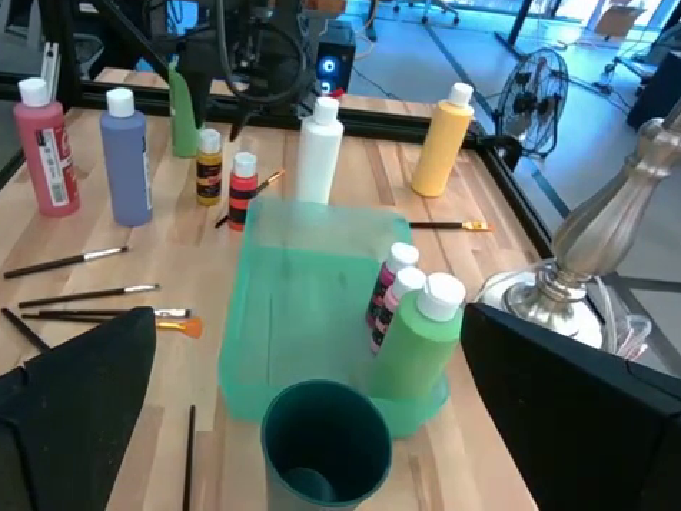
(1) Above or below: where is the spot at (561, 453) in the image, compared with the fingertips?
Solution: In the image, the spot at (561, 453) is below the fingertips.
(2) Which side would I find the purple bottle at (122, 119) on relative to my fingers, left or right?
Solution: Left, that's it.
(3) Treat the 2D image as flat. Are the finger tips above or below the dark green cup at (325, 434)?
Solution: In the 2D image, the finger tips are above the dark green cup at (325, 434).
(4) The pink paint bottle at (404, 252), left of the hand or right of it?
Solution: right
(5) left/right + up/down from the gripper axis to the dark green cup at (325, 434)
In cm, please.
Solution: Shift 2.6 cm to the right and 19.2 cm down.
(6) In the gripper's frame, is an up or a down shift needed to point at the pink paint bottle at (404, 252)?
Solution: The gripper should go down.
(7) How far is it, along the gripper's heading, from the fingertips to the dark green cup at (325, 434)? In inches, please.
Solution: 7.0 in more.
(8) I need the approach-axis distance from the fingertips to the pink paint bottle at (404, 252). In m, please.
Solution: 0.308 m in the pointing direction.
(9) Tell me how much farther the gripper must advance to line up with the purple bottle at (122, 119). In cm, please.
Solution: About 41.4 cm along the axis.
